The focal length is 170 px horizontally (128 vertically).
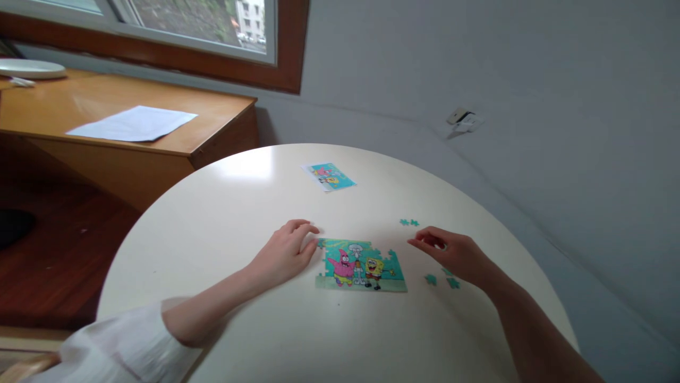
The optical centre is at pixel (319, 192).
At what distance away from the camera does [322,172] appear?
47.1cm

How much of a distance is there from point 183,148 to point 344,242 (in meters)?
0.559

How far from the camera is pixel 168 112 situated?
0.631 metres

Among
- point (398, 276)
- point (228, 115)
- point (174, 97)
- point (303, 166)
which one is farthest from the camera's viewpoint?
point (174, 97)

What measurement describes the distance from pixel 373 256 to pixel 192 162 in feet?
1.973

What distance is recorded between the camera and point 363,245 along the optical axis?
1.037 feet

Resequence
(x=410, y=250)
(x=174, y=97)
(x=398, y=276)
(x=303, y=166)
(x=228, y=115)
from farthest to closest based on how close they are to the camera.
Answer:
(x=174, y=97) > (x=228, y=115) > (x=303, y=166) > (x=410, y=250) > (x=398, y=276)

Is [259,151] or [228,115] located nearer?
[259,151]

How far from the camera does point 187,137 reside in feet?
1.758

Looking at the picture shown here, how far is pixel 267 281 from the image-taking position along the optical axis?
0.197 metres

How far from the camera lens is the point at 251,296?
0.191 meters

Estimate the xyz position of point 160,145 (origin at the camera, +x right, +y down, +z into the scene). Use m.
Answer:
(-0.457, -0.180, 0.487)

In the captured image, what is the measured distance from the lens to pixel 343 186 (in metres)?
0.443

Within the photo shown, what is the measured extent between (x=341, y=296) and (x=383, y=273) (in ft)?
0.280

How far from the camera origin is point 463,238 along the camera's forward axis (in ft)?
0.778

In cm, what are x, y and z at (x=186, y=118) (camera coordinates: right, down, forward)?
(-48.6, -36.3, 62.0)

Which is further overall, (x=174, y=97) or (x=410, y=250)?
(x=174, y=97)

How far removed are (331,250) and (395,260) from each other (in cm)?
11.9

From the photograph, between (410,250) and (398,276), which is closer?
(398,276)

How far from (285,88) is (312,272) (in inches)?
46.66

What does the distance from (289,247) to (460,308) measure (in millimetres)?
296

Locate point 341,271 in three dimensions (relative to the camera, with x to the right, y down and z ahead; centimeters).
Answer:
(3.4, 16.9, 27.5)

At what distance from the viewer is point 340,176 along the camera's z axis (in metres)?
0.473
